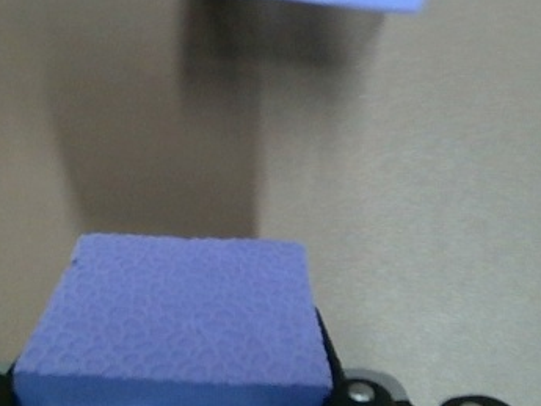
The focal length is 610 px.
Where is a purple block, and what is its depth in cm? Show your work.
Pixel: (174, 362)
Endpoints: (16, 365), (328, 365)
Size in pixels = 328 - 16 = 312 px
Real size ≈ 5.9 cm
Depth = focal length · real size / size in pixels = 610 · 5.9 / 312 = 11.5 cm
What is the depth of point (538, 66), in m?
0.19
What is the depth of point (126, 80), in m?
0.21
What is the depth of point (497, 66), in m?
0.19
